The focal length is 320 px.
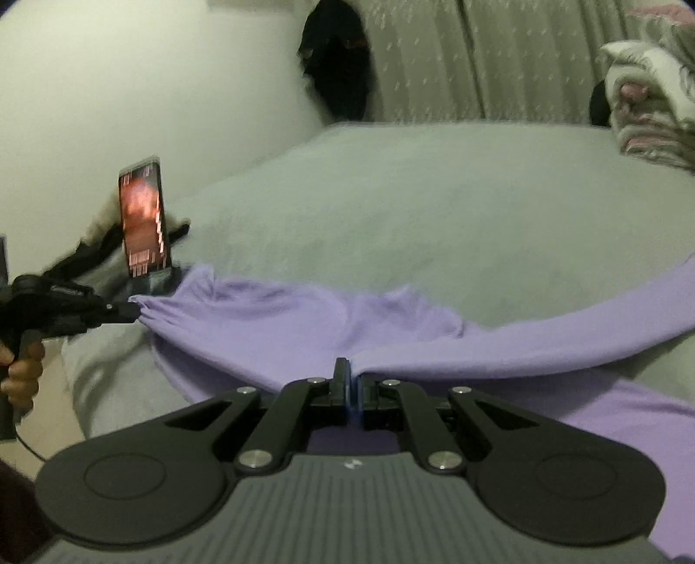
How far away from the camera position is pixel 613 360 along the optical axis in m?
0.135

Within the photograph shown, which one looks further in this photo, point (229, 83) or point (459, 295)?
point (229, 83)

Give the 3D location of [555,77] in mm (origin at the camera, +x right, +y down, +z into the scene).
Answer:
(1387, -1407, 1493)

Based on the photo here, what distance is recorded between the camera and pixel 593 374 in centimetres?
13.9

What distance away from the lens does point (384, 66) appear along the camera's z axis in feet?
6.838

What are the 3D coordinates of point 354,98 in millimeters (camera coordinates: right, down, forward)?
(34, -1424, 2157)

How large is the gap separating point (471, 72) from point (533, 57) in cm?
49.0

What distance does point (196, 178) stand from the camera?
64.78 inches

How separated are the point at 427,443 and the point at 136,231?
17.65 inches

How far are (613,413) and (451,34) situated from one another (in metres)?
2.513

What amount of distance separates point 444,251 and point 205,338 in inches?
9.39

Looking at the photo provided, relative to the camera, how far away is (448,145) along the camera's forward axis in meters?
0.782

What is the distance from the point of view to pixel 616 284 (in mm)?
208

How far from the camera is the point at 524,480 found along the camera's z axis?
0.148ft

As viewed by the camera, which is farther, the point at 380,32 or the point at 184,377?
the point at 380,32

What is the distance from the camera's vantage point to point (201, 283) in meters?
0.336

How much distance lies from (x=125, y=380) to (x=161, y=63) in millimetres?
1899

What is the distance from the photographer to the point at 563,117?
5.330 feet

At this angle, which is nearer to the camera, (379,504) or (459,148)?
(379,504)

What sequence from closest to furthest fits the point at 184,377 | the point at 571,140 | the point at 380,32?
the point at 184,377, the point at 571,140, the point at 380,32

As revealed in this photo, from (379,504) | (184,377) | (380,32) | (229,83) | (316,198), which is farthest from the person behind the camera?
(380,32)

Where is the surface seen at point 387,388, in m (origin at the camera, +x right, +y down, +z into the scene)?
(0.012, 0.032, 0.097)

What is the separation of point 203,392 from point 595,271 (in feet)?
1.107
